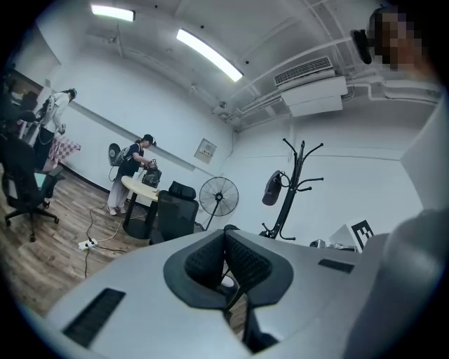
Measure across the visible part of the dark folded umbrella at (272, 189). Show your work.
Real size: about 33.6 cm
Endpoints: (268, 206), (278, 170)
Apparent size = sqrt((278 - 268)^2 + (206 - 170)^2) = 37 px
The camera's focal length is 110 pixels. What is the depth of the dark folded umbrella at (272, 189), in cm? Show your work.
Depth = focal length * real size / apparent size = 110 * 33.6 / 37 = 99.9 cm
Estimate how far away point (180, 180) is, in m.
2.747
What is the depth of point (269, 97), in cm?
194.0
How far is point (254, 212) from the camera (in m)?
1.929
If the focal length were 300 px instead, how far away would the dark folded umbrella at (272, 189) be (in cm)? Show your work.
Depth = focal length * real size / apparent size = 300 * 33.6 / 37 = 272.4 cm
